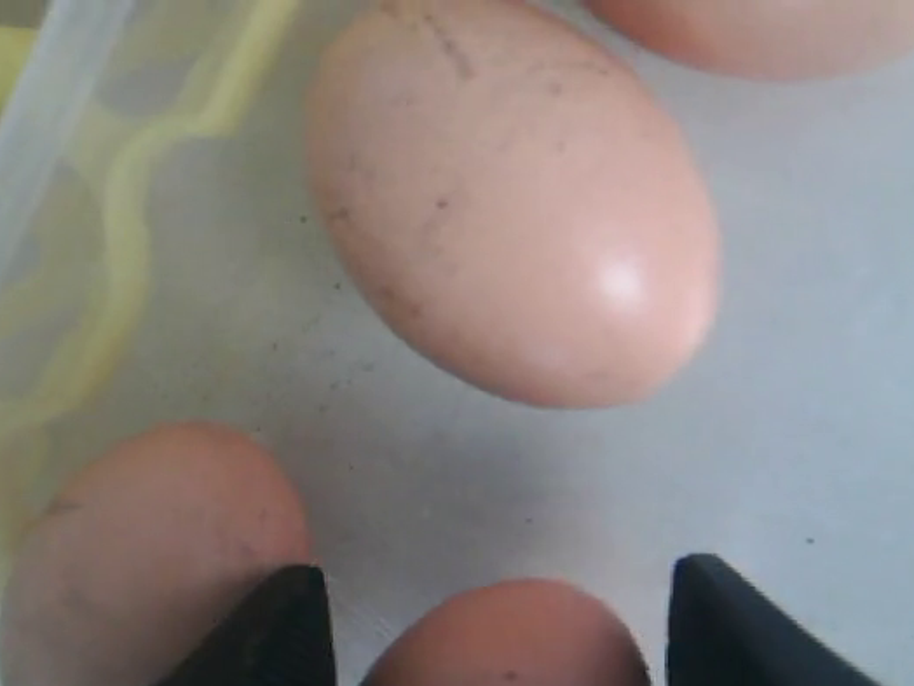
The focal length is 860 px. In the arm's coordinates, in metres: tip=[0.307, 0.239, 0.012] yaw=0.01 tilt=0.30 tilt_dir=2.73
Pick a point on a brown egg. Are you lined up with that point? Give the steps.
Brown egg: at (163, 533)
Where the gripper would land: (499, 626)
Error right in the image ≈ -0.046 m
Error up in the image ≈ 0.012 m
Image right, in the arm's axes = (cos(yaw), sin(yaw)) = (cos(0.01), sin(0.01)) = (1.000, 0.010)
Image up, in the arm's axes = (-sin(yaw), cos(yaw)) = (-0.010, 1.000)
Move = error right × image right + error up × image up = -0.046 × (1.000, 0.010) + 0.012 × (-0.010, 1.000) = (-0.046, 0.012) m
New position = tip + move = (0.307, 0.239) + (-0.046, 0.012) = (0.261, 0.251) m
Length of the move = √((-0.046)² + 0.012²) = 0.048 m
Lined up (within 0.02 m)? 0.048 ≥ 0.02, so no
